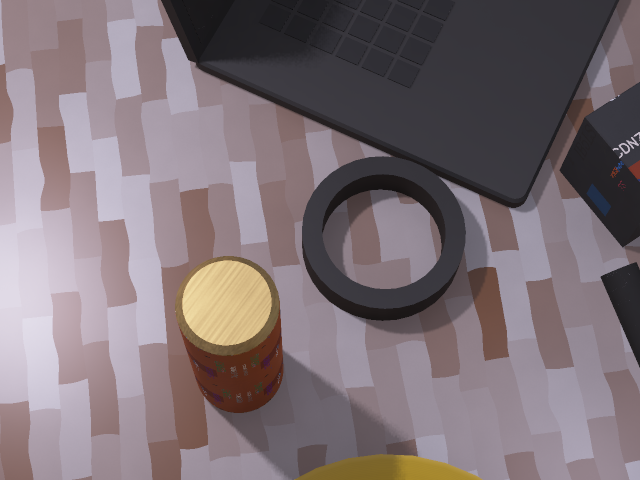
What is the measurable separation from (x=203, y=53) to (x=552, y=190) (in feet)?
0.806

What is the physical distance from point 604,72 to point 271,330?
336 millimetres

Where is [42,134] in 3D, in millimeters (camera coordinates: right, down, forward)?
(-181, -69, 789)

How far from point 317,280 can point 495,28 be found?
8.51 inches

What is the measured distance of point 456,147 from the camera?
0.776 metres

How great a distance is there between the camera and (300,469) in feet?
2.335

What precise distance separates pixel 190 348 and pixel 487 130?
269mm

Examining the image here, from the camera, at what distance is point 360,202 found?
0.774 m

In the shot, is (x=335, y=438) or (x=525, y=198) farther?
(x=525, y=198)

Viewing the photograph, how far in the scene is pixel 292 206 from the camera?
772 millimetres

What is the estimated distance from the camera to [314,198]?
29.47 inches

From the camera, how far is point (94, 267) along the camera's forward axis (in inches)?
29.75

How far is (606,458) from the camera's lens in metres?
0.716

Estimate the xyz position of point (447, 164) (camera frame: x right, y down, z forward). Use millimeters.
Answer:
(82, -48, 771)

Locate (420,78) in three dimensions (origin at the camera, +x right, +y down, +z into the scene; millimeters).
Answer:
(66, -106, 794)

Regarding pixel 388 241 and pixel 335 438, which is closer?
pixel 335 438

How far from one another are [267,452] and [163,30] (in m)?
0.297

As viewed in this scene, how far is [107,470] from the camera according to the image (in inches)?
27.95

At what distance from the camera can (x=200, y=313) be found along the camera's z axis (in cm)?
60.5

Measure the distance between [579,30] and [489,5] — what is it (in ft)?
0.205
